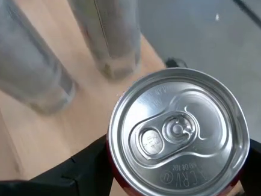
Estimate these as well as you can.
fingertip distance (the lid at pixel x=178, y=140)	28 millimeters
